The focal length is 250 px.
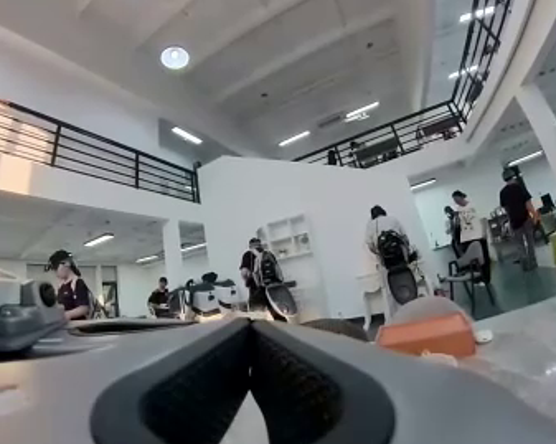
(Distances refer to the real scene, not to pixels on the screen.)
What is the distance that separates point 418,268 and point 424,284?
0.228 metres

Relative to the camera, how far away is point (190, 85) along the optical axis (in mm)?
5717

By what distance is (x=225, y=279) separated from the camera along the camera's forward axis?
4648 millimetres

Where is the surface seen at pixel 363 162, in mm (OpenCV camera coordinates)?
(2098, -1409, 5825)

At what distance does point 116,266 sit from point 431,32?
11151mm

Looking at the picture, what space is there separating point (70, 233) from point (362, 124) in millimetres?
9241

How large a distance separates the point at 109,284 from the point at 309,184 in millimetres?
7584

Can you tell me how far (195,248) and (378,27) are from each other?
7.781 metres

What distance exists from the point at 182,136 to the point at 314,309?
17.461 feet

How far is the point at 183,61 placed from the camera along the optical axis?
12.415 feet

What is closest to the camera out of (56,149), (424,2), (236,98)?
(56,149)

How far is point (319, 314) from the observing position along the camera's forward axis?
148.70 inches

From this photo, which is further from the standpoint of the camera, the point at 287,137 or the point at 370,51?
the point at 287,137

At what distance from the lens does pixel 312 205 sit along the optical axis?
4.052m

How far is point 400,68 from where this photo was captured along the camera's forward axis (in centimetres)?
629.9

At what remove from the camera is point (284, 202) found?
13.983ft

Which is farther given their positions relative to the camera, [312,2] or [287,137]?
[287,137]

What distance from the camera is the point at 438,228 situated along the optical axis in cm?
533.5

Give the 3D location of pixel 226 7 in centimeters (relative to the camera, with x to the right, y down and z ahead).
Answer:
(-96.9, -437.4, 395.2)

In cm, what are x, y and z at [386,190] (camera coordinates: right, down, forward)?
(165.1, -45.0, 363.0)

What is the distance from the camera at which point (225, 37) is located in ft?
15.135

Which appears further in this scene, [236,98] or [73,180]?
[236,98]

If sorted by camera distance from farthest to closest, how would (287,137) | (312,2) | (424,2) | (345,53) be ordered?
(287,137), (345,53), (312,2), (424,2)
